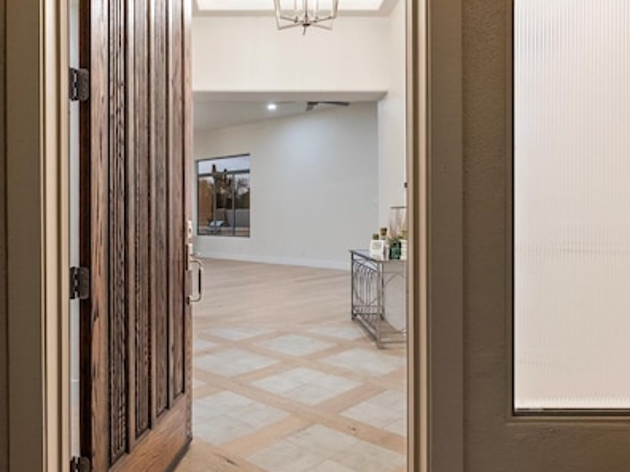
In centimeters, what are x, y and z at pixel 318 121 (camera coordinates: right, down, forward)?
(4, -245, 1052)

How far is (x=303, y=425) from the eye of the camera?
3034 mm

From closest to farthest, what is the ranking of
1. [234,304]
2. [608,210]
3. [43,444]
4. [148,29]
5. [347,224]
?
[43,444], [608,210], [148,29], [234,304], [347,224]

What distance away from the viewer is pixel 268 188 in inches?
451

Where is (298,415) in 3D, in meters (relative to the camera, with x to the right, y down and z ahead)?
(-0.12, 1.14, 3.17)

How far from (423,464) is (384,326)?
3.95 meters

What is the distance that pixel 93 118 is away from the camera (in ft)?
5.35

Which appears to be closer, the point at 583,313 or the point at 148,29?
the point at 583,313

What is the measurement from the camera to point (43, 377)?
1409 millimetres

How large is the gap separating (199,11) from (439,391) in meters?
4.69

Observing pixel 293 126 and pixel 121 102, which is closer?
pixel 121 102

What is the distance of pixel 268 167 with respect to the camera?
11.4 m

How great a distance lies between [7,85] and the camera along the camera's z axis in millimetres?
1356

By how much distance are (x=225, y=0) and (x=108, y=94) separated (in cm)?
377

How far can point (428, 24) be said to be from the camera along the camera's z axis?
4.97 ft

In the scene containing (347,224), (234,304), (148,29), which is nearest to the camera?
(148,29)

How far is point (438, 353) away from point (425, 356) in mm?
40

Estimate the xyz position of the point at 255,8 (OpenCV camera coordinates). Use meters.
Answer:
(-0.64, -2.38, 5.04)

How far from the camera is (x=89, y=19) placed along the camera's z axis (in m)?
1.60

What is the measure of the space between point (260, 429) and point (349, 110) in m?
8.08

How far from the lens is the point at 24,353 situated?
1.39 m

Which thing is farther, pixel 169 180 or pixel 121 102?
pixel 169 180

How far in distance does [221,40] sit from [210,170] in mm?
7696
